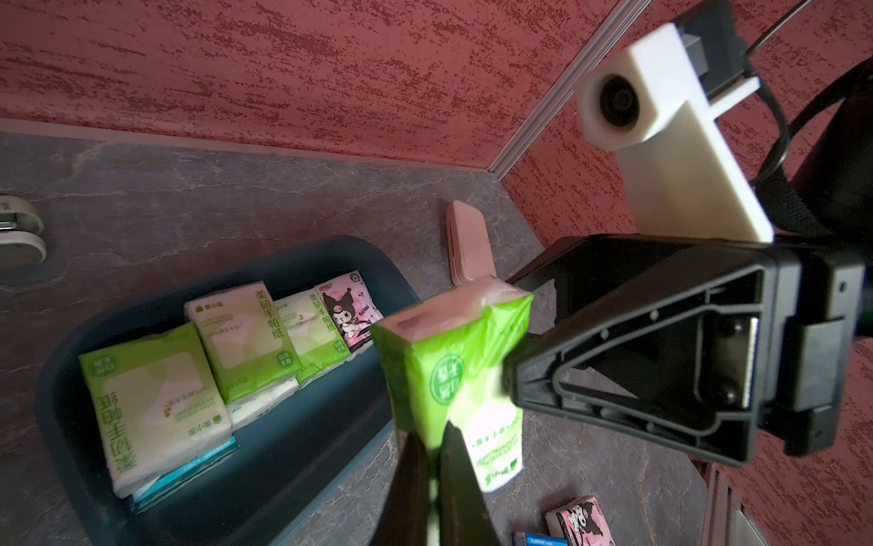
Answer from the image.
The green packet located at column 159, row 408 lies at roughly 17 centimeters from the camera.
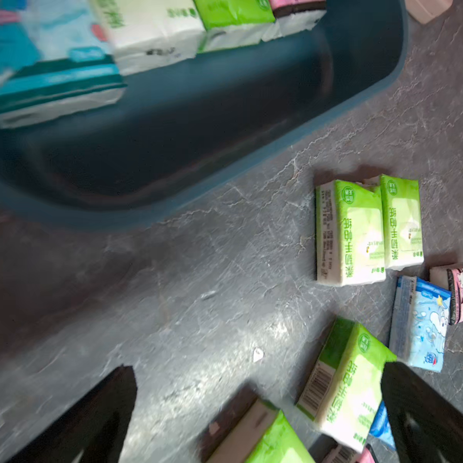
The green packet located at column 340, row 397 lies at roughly 18 centimeters from the camera.
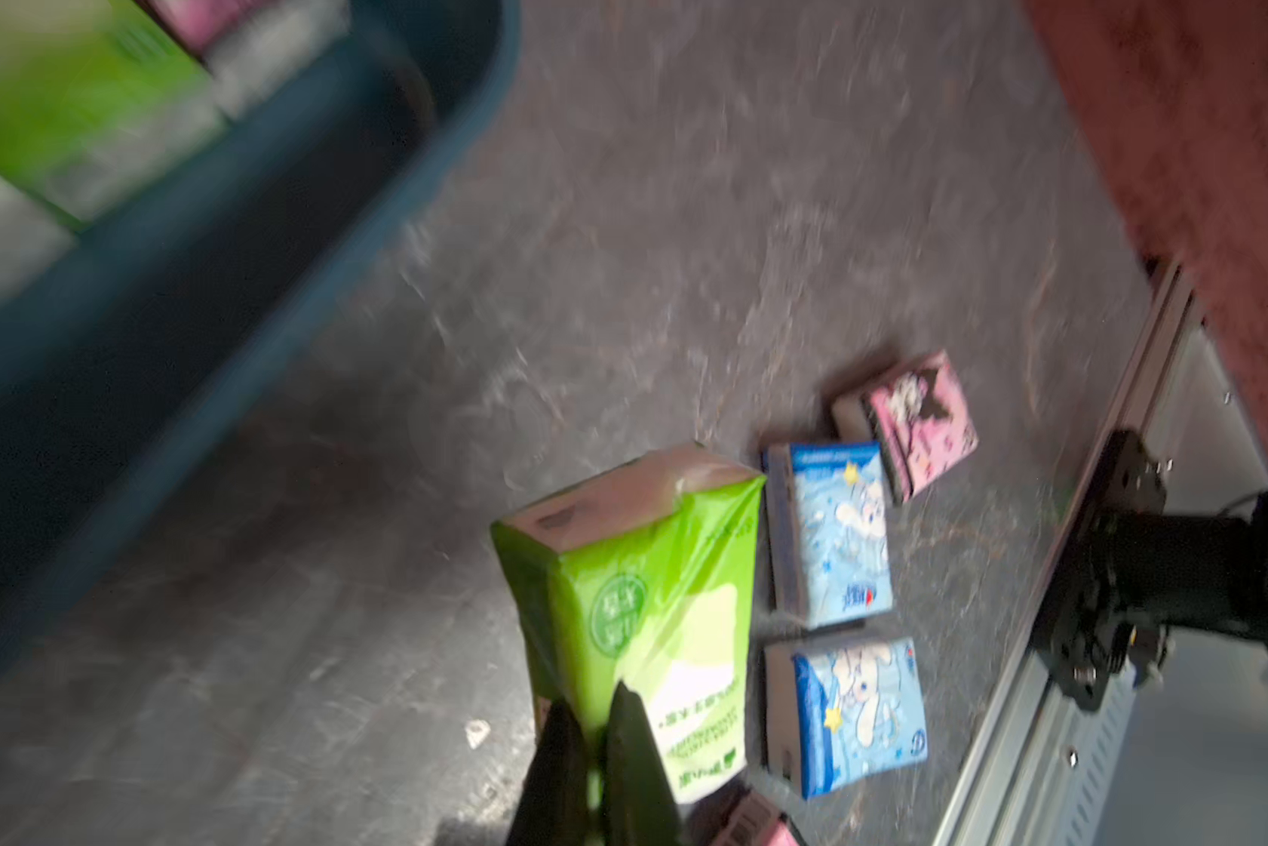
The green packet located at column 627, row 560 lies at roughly 8 centimeters from the camera.
